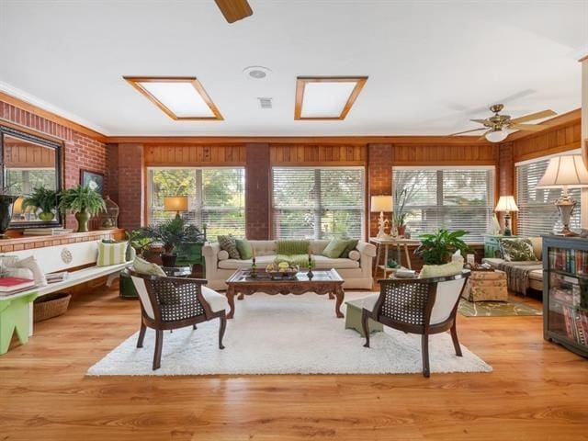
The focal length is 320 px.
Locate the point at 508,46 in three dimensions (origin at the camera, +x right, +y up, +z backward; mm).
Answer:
(1967, 1596, -2896)

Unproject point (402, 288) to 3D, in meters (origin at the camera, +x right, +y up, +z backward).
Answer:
(0.88, -0.55, -2.55)

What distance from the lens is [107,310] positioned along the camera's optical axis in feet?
13.4

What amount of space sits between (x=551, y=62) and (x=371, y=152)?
10.5ft

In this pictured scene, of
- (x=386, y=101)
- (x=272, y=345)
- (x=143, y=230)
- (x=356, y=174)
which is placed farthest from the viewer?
(x=356, y=174)

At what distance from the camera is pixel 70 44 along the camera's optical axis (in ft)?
9.42

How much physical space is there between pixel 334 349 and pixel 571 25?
10.9ft

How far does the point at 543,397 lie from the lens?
2152 mm

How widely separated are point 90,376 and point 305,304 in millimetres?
2488

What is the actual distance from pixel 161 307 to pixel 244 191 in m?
3.90

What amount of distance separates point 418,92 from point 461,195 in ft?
10.5

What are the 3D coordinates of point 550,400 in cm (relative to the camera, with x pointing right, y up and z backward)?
(172, -121, -212)

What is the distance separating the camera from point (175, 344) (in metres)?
2.95

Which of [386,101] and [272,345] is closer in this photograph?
[272,345]

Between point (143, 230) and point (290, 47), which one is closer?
point (290, 47)

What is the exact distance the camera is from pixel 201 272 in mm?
5988

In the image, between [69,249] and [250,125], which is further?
[250,125]

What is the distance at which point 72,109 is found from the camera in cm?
467

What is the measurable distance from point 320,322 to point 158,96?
3.53 m

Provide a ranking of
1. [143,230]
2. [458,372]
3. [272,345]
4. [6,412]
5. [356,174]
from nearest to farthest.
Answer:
1. [6,412]
2. [458,372]
3. [272,345]
4. [143,230]
5. [356,174]

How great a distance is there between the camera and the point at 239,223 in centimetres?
639

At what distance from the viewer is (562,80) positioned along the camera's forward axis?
362 cm

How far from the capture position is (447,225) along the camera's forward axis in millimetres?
6406
